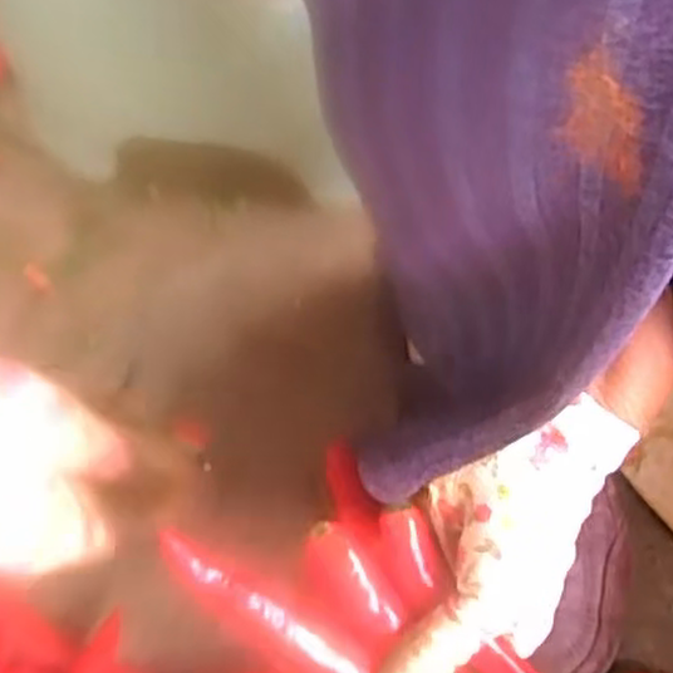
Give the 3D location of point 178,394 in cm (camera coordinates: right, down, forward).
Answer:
(-8.4, 3.4, 53.4)

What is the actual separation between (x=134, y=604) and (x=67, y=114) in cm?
27.0

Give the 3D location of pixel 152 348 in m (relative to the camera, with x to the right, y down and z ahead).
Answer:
(-0.099, 0.009, 0.547)

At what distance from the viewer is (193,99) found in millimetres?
529

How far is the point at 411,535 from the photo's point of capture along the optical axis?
0.34 m

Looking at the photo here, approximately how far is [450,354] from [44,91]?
0.32 meters

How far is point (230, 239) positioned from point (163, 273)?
0.04m

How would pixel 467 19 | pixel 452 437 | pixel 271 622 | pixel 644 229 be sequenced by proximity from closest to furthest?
pixel 467 19, pixel 644 229, pixel 452 437, pixel 271 622

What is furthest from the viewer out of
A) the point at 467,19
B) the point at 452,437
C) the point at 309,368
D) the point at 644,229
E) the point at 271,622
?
the point at 309,368

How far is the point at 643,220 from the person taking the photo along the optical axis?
186 mm

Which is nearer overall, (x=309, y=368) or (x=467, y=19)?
(x=467, y=19)

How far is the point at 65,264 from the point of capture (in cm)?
56.8

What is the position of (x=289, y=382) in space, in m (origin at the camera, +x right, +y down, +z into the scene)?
(-0.024, 0.027, 0.529)

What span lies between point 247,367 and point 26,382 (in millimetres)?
210

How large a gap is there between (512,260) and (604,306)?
45 millimetres

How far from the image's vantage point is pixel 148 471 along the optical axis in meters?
0.38

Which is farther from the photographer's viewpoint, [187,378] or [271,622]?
[187,378]

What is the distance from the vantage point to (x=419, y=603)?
33.7 cm

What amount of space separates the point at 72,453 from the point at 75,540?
0.03 metres

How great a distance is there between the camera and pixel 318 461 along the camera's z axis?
501 mm

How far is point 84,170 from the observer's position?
0.59m

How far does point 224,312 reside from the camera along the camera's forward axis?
553 mm
